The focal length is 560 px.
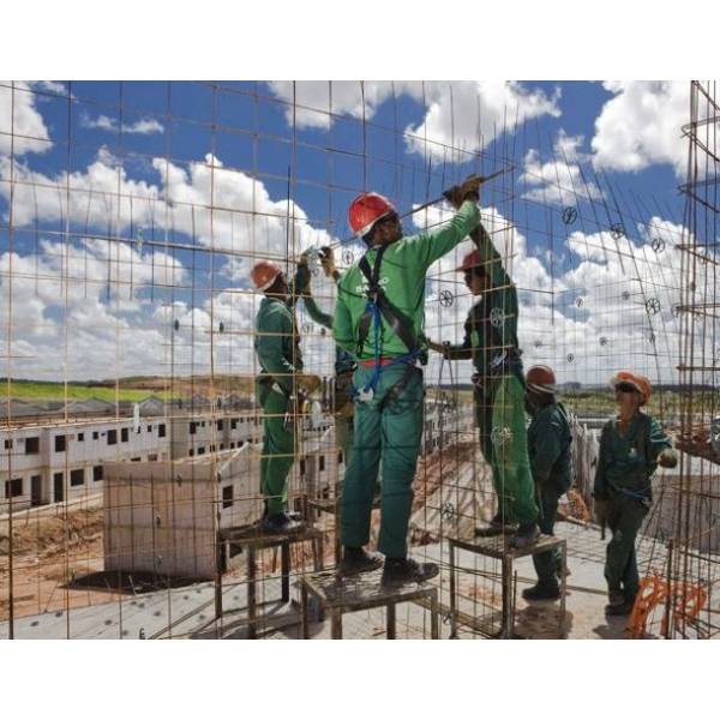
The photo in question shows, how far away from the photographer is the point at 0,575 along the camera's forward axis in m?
11.4

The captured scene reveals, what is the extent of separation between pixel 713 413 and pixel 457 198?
9.43ft

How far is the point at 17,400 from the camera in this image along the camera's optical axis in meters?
7.56

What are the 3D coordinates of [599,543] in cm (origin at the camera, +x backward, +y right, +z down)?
(-631, 271, 207)

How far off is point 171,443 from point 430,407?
8.41 ft

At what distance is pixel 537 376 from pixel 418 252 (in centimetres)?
217

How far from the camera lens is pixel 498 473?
3.88m

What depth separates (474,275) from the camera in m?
4.01

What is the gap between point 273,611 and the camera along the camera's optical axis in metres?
4.82

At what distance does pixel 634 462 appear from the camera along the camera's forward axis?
14.2ft

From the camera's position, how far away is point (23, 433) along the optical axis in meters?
15.5

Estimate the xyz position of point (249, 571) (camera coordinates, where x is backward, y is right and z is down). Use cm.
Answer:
(-445, -88, 169)

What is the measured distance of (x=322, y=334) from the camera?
478 cm

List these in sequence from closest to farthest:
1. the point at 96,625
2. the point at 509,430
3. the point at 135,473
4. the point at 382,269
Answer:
the point at 382,269, the point at 509,430, the point at 96,625, the point at 135,473

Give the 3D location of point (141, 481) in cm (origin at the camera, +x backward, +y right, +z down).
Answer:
(-824, -323, 180)

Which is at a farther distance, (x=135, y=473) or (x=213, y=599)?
(x=135, y=473)

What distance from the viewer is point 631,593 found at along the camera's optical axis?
14.3 ft

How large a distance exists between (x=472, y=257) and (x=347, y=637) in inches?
114

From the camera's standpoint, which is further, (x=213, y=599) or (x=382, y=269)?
(x=213, y=599)

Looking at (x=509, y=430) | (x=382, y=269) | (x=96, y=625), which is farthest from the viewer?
(x=96, y=625)

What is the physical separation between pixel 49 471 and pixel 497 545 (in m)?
16.4

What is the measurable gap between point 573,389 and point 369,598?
6096mm

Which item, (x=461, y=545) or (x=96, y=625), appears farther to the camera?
(x=96, y=625)
